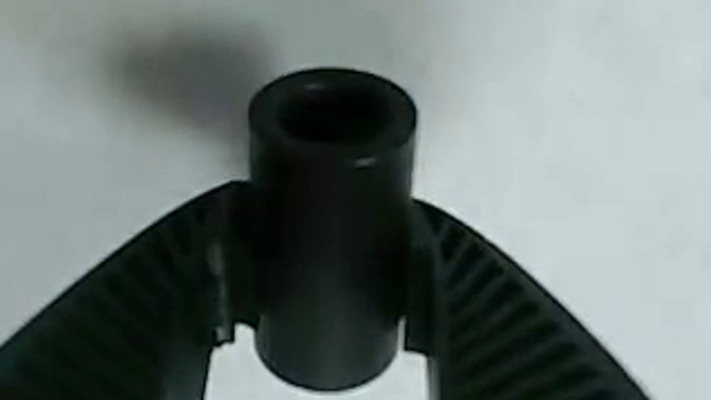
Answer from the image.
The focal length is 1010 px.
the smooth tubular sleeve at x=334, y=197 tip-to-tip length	4.2 centimeters.
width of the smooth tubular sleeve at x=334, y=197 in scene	1.9 centimeters.
